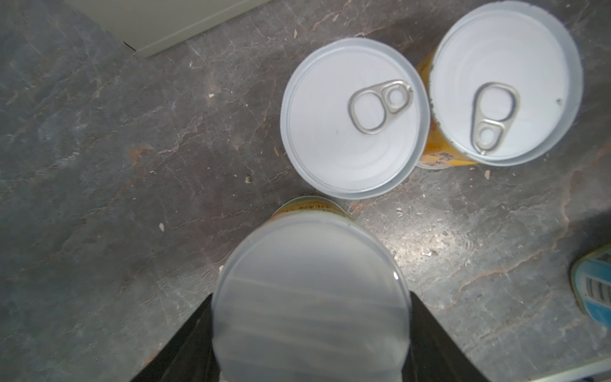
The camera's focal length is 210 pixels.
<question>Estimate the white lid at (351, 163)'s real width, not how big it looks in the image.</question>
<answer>2.9 inches</answer>
